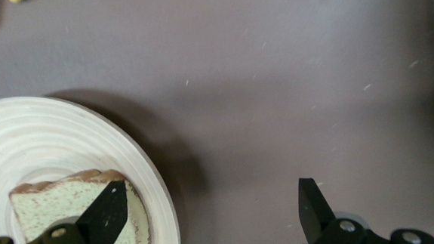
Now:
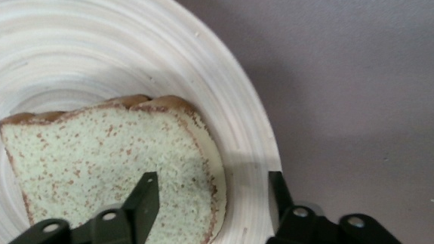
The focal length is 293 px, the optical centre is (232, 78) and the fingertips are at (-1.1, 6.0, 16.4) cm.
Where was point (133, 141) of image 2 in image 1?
[89, 201]
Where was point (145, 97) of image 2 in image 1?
[97, 171]
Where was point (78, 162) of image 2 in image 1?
[58, 215]
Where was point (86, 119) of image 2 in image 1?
[61, 188]
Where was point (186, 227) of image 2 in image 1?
out of view
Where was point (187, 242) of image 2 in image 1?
out of view
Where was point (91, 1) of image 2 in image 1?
[60, 118]
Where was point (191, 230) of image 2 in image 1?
out of view
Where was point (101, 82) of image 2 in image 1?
[71, 162]
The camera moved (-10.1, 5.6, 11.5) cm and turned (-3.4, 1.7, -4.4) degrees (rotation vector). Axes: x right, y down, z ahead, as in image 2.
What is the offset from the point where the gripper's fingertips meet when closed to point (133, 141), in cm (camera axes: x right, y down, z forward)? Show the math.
In image 1: (89, 201)
Lens distortion: small
With the camera's turn undone = (89, 201) rotated by (3.4, -1.7, 4.4) degrees = (73, 171)
Disparity in x = 73 - 133 = -60 px
Pixels from centre = 73 - 232 = -159 px
Depth = (focal length * move right - pixels from centre * move ahead) / disparity = (293 * (-10.1) - (-159) * 11.5) / (-60) = (-2959.3 - (-1828.5)) / (-60) = -1130.8 / (-60) = 18.8 cm
Right of the camera = (x - centre x) * depth / focal length = (133 - 232) * 18.8 / 293 = -6.4 cm
Down from the camera = (y - centre y) * depth / focal length = (141 - 78) * 18.8 / 293 = 4.0 cm
Offset = (right, down, depth) - fingertips = (-6.4, 4.0, 18.8) - (-1.1, 6.0, 16.4) = (-5.3, -2.0, 2.4) cm
Would closing now pinch that exact spot? no
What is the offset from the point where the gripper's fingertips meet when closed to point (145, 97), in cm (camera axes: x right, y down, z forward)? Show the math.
In image 1: (97, 171)
Lens distortion: small
With the camera's turn undone = (97, 171) rotated by (3.4, -1.7, 4.4) degrees = (82, 143)
Disparity in x = 82 - 145 = -63 px
Pixels from centre = 82 - 232 = -150 px
Depth = (focal length * move right - pixels from centre * move ahead) / disparity = (293 * (-10.1) - (-150) * 11.5) / (-63) = (-2959.3 - (-1725)) / (-63) = -1234.3 / (-63) = 19.6 cm
Right of the camera = (x - centre x) * depth / focal length = (145 - 232) * 19.6 / 293 = -5.8 cm
Down from the camera = (y - centre y) * depth / focal length = (97 - 78) * 19.6 / 293 = 1.3 cm
Offset = (right, down, depth) - fingertips = (-5.8, 1.3, 19.6) - (-1.1, 6.0, 16.4) = (-4.7, -4.7, 3.2) cm
Would closing now pinch that exact spot? no
